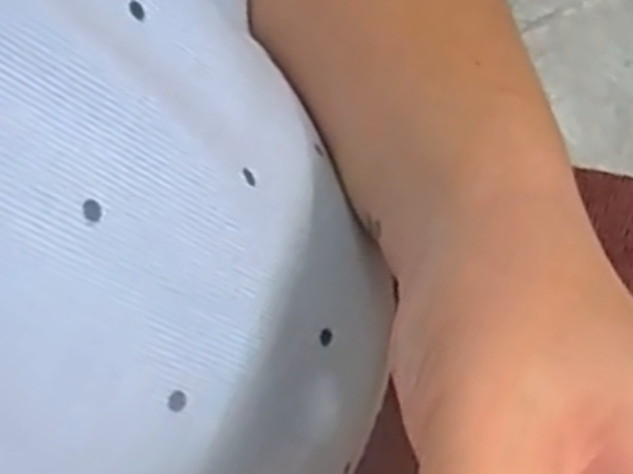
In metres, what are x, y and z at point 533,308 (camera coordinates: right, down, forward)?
(0.042, 0.014, 0.180)

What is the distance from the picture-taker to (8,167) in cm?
21.0

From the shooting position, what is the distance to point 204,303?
0.782 ft

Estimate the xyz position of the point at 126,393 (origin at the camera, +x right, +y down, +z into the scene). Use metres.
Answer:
(-0.038, 0.034, 0.228)

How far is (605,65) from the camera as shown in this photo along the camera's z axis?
0.369 m

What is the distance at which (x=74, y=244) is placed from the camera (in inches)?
8.62

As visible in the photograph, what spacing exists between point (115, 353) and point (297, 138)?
0.261 feet

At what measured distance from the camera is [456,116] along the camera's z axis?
230 millimetres

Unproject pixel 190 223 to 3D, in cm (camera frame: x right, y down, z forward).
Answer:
(-2.6, -0.3, 23.5)

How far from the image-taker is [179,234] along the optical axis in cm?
23.3

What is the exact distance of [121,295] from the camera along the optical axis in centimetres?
22.6

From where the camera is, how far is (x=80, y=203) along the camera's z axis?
0.219 metres

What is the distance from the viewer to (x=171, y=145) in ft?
0.760
